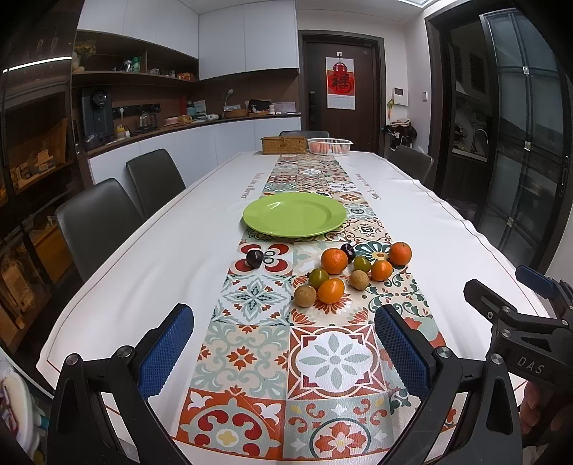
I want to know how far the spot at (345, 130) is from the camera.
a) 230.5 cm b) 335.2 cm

a) 230.5 cm

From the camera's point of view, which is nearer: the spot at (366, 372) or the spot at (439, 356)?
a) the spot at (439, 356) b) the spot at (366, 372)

a) the spot at (439, 356)

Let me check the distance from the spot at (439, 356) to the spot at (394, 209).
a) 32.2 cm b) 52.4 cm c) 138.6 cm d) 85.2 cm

b) 52.4 cm

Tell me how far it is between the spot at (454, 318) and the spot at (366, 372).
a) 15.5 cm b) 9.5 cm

a) 15.5 cm

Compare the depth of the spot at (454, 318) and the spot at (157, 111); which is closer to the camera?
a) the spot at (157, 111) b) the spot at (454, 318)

b) the spot at (454, 318)

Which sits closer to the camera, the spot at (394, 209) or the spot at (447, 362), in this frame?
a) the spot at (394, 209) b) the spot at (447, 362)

b) the spot at (447, 362)

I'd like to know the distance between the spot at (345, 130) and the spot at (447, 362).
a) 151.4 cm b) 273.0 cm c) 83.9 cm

b) 273.0 cm

